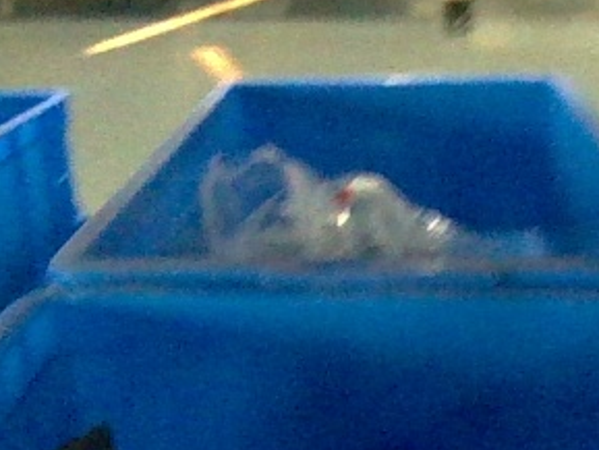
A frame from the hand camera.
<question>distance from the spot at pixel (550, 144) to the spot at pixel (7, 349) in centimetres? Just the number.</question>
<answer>58.0</answer>
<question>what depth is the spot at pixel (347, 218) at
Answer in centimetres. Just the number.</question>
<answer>71.9</answer>
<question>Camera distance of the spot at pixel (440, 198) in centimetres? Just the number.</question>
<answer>86.5</answer>
